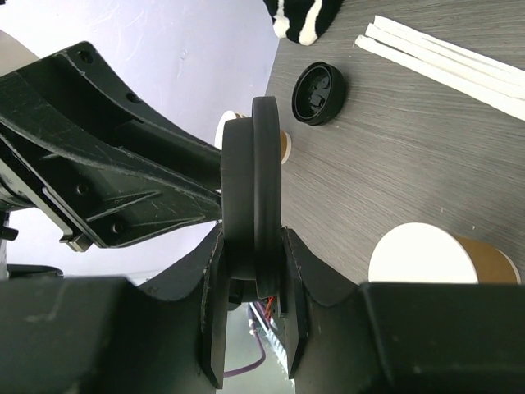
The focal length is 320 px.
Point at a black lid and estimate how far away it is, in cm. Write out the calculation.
Location: (320, 90)
Endpoints: (305, 122), (333, 67)
Size in pixels = √((333 − 305)² + (122 − 67)²) = 62 px
Actual size ≈ 8.5 cm
Depth = focal length × actual size / size in pixels = 320 × 8.5 / 62 = 43.9 cm
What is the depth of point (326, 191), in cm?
47.7
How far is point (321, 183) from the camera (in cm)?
49.1
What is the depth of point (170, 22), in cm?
62.7
